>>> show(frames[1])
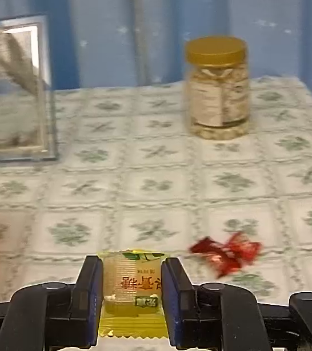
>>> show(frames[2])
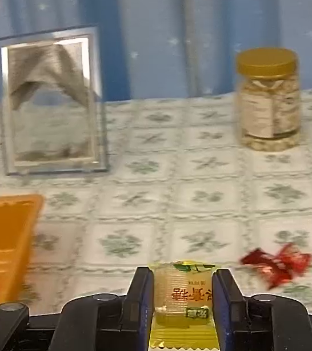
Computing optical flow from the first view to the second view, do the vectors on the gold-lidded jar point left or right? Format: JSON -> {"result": "right"}
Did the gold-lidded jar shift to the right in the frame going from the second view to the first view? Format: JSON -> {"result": "no"}
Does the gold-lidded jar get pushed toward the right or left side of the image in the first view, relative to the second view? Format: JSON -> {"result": "left"}
